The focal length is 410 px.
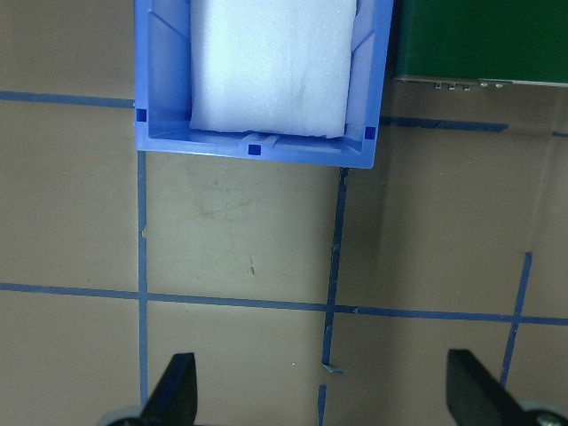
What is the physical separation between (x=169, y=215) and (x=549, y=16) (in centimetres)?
44.2

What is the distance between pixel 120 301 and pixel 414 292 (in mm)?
370

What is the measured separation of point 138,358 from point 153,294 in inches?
3.74

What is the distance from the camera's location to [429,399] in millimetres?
549

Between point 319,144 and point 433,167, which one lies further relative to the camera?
point 433,167

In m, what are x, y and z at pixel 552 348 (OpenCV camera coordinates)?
(0.344, 0.177, 0.531)

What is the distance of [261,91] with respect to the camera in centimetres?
43.4

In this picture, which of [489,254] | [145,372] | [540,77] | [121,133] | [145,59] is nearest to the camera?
[145,59]

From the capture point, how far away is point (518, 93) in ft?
1.499

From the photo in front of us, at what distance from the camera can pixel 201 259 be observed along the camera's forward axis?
503 millimetres

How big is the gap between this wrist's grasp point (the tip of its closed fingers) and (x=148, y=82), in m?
0.264

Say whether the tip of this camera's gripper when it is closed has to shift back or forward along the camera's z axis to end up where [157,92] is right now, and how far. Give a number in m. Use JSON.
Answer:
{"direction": "forward", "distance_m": 0.188}

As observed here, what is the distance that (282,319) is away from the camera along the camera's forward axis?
0.521 metres

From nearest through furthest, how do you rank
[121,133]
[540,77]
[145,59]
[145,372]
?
[145,59] → [540,77] → [121,133] → [145,372]

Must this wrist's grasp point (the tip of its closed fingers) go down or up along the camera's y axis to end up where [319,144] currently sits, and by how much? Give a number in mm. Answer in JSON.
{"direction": "up", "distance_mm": 125}

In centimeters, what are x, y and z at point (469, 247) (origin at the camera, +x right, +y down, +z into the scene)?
(22.0, 4.3, 49.9)

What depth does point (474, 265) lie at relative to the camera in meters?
0.506

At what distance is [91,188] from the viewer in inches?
19.01

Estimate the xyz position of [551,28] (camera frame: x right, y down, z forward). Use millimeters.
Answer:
(247, -172, 382)

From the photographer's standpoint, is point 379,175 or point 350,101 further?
point 379,175

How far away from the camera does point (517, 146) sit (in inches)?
18.55

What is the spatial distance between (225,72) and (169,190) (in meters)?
0.151

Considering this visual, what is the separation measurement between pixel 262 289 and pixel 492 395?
0.410m

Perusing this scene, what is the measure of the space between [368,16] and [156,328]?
0.433 metres

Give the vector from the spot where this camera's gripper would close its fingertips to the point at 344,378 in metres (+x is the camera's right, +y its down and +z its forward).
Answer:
(0.063, 0.161, 0.381)

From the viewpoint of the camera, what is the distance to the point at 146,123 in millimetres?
331

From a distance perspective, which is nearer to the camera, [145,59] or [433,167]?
[145,59]
